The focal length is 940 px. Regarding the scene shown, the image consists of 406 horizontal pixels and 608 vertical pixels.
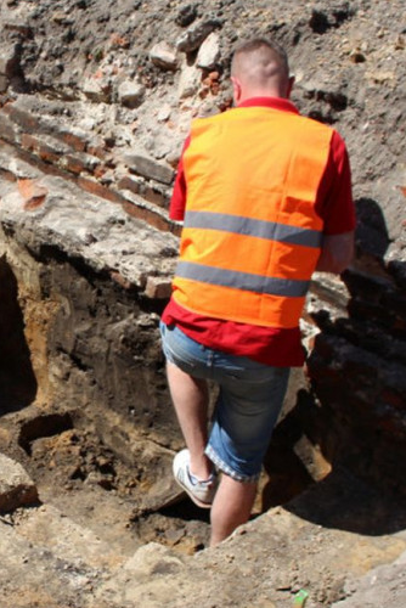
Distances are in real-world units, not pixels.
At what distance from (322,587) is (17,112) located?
287cm

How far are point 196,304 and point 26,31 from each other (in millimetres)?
2373

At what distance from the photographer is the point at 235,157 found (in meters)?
3.12

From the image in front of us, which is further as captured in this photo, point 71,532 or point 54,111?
point 54,111

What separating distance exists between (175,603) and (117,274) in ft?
5.08

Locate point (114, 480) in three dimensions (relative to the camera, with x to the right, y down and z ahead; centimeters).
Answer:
(-41, 83, 439)

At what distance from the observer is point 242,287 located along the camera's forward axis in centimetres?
311

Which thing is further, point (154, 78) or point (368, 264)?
point (154, 78)

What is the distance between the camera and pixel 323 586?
10.1 ft

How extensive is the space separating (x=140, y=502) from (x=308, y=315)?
121 centimetres

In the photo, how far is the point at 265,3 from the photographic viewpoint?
14.5 ft

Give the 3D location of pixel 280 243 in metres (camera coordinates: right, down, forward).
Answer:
(0.25, -0.20, 3.09)

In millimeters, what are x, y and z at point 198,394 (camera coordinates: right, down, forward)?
(-16, 335, 3461)

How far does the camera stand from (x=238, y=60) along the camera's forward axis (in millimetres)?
3384

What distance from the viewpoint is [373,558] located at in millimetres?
3228

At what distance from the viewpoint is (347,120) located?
397 centimetres

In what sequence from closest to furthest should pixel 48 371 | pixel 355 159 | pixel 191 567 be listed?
pixel 191 567
pixel 355 159
pixel 48 371

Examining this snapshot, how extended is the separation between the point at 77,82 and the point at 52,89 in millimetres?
143

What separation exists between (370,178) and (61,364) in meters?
1.74

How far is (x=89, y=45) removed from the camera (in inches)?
187

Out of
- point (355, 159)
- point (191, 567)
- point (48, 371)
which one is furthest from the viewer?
point (48, 371)

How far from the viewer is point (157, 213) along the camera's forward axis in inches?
168

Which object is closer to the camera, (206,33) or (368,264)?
(368,264)
